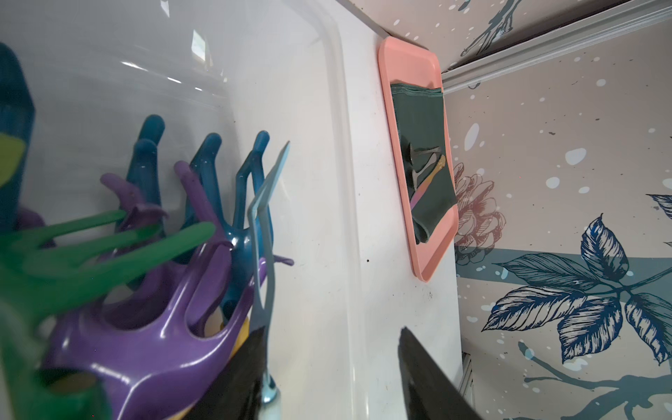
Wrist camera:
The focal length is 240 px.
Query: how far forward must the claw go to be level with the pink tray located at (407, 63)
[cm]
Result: 41 cm
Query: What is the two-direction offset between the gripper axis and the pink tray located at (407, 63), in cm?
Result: right 13 cm, up 11 cm
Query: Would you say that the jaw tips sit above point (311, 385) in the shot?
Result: yes
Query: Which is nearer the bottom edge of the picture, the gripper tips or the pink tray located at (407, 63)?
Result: the gripper tips
